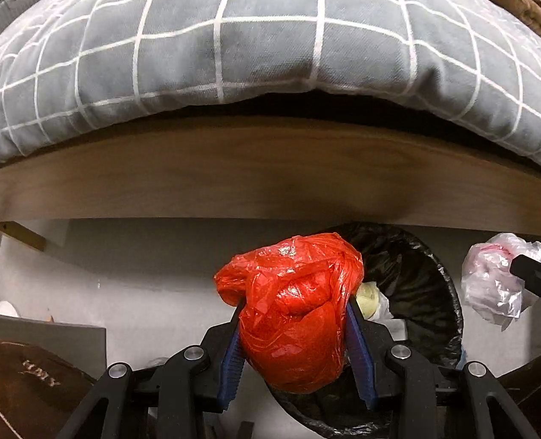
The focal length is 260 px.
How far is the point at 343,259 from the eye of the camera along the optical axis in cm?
11.2

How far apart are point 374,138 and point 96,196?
0.308 meters

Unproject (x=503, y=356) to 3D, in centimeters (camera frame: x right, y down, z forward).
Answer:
(67.4, 38.7, 45.3)

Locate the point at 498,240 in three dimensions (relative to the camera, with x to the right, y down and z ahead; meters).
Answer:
(0.156, 0.011, 0.130)

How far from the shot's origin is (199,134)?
184 mm

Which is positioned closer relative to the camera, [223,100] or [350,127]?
[223,100]

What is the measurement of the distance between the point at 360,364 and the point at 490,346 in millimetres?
765

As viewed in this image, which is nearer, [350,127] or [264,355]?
[264,355]

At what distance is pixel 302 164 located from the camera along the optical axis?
0.219 metres

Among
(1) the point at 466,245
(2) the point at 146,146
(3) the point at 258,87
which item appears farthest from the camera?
(1) the point at 466,245

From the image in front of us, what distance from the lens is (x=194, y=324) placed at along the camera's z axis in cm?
51.3

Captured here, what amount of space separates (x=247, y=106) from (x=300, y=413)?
0.308m

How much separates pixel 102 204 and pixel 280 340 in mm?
313

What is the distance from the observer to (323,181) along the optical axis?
241mm

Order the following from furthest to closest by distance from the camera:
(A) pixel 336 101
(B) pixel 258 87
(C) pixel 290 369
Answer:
1. (A) pixel 336 101
2. (B) pixel 258 87
3. (C) pixel 290 369

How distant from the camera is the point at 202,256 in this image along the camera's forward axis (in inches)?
22.39

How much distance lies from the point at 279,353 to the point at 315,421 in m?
0.244

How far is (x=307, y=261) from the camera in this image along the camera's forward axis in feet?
0.336

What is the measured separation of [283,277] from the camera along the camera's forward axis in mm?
97

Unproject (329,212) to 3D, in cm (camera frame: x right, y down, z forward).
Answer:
(7.0, -0.8, 30.8)

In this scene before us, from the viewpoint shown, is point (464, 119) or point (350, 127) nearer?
point (464, 119)

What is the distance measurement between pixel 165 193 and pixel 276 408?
47.3 centimetres

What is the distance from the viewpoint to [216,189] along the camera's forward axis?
0.261 metres
